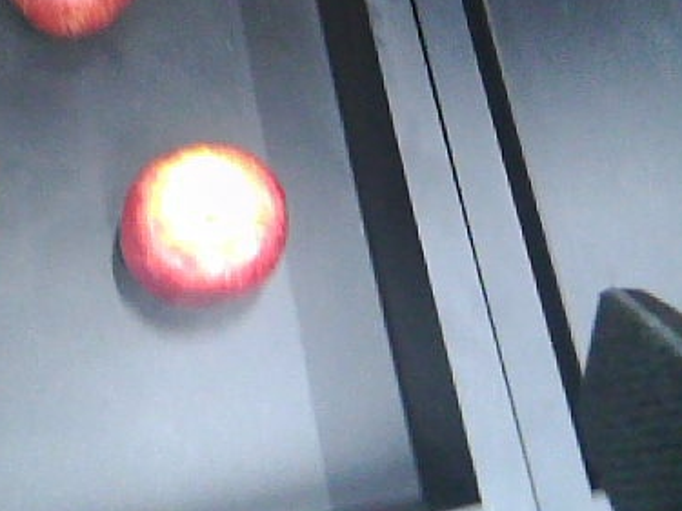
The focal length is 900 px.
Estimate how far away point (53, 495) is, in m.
0.414
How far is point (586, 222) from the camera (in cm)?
47.8
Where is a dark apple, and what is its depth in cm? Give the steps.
Position in the image: (204, 215)
Edge pixels: (120, 224), (286, 224)
Apparent size = 286 - 120 = 166 px
Real size ≈ 7.6 cm
Distance = focal length × real size / apparent size = 900 × 7.6 / 166 = 41.2 cm
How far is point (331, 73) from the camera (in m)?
0.505
